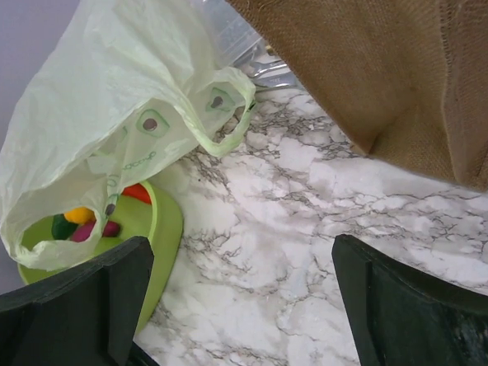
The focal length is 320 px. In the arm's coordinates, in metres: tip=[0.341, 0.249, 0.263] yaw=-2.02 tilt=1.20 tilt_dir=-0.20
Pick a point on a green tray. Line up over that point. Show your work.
Green tray: at (158, 222)
Going straight down, the gripper lands at: (370, 265)
Offset right in the picture ≈ -0.252 m
Offset up in the picture ≈ 0.063 m
Picture right, in the arm's axes = (cos(yaw), sin(yaw)) = (cos(-2.02), sin(-2.02)) = (-0.434, -0.901)
Picture up, in the arm's axes = (-sin(yaw), cos(yaw)) = (0.901, -0.434)
Move = offset right × picture right + offset up × picture up = -0.252 × (-0.434, -0.901) + 0.063 × (0.901, -0.434) = (0.166, 0.200) m
Target = tip + move = (0.341, 0.249) + (0.166, 0.200) = (0.507, 0.449) m
Length of the move = √(0.166² + 0.200²) = 0.260 m
Lined up to begin with (within 0.02 m)? 0.260 ≥ 0.02, so no
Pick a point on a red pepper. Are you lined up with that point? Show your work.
Red pepper: at (136, 193)
Going straight down, the gripper lands at: (370, 265)
Offset right in the picture ≈ -0.359 m
Offset up in the picture ≈ 0.129 m
Picture right, in the arm's axes = (cos(yaw), sin(yaw)) = (cos(-2.02), sin(-2.02)) = (-0.434, -0.901)
Picture up, in the arm's axes = (-sin(yaw), cos(yaw)) = (0.901, -0.434)
Move = offset right × picture right + offset up × picture up = -0.359 × (-0.434, -0.901) + 0.129 × (0.901, -0.434) = (0.272, 0.267) m
Target = tip + move = (0.341, 0.249) + (0.272, 0.267) = (0.613, 0.516) m
Length of the move = √(0.272² + 0.267²) = 0.381 m
Lined up (within 0.02 m)? 0.381 ≥ 0.02, so no
